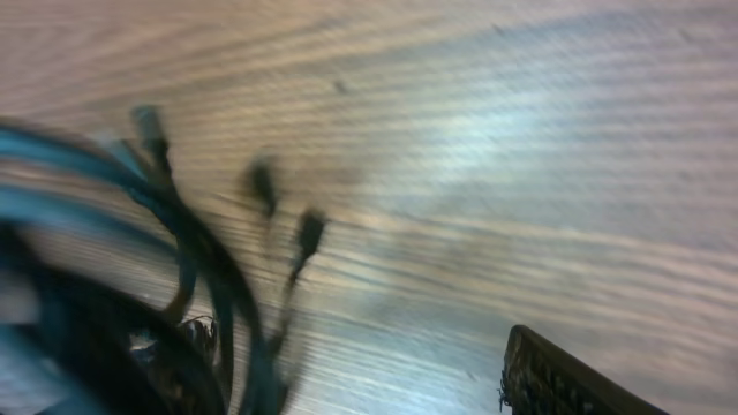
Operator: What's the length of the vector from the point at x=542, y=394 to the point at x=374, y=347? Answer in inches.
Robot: 7 in
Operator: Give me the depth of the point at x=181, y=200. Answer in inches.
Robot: 11 in
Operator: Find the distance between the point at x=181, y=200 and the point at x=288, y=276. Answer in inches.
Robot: 4 in
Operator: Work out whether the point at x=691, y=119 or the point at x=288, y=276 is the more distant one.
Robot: The point at x=288, y=276
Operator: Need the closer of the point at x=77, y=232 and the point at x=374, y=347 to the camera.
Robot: The point at x=374, y=347
